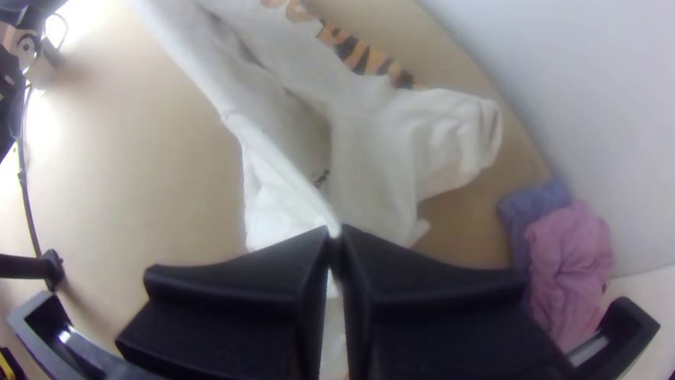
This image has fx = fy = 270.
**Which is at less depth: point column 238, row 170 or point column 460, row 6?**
point column 238, row 170

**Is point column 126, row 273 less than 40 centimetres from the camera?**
yes

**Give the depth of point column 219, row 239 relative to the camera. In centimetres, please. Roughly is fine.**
25 centimetres

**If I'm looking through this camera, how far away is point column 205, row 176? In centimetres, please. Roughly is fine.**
26 centimetres

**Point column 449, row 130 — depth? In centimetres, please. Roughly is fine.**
26 centimetres

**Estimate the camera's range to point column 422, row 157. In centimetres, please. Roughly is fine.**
25 centimetres

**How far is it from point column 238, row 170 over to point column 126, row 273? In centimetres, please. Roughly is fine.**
18 centimetres

